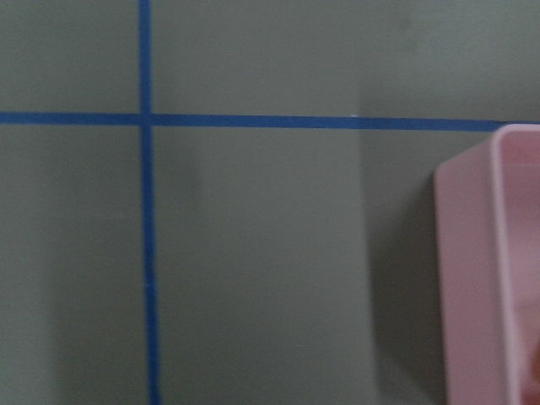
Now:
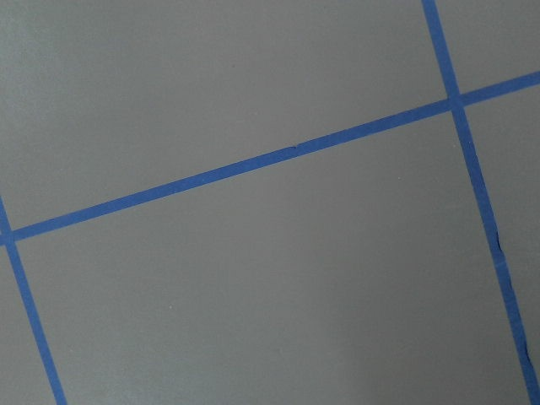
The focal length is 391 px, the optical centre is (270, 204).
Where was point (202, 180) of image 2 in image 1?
out of view
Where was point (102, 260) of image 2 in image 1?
out of view
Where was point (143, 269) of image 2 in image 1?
out of view
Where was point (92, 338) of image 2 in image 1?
out of view
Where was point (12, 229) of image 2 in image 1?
out of view
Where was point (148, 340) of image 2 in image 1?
out of view
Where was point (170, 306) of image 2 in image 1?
out of view
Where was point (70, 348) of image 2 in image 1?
out of view
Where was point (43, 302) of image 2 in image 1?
out of view
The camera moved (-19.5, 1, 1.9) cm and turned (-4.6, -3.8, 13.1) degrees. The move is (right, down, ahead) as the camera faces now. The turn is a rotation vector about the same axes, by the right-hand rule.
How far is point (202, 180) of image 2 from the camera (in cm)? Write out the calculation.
Match in image 1: out of view, so can't triangulate
Estimated depth ≈ 33.8 cm
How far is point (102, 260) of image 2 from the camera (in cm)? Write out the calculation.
Match in image 1: out of view, so can't triangulate
Estimated depth ≈ 35.0 cm
